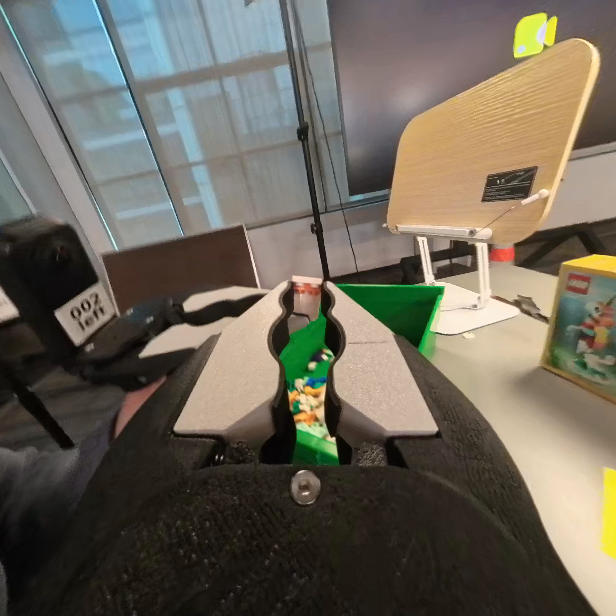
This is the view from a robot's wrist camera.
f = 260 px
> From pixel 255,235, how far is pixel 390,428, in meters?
Around 2.878 meters, point to point.
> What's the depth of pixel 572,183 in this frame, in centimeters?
Pixel 572,183 sits about 278.6 centimeters away.
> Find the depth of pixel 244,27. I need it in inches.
Pixel 244,27 sits about 85.3 inches away.
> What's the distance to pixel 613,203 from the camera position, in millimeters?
I'd say 2893 millimeters.
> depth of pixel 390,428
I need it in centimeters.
About 6.4 centimeters.
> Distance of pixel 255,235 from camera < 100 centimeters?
No.
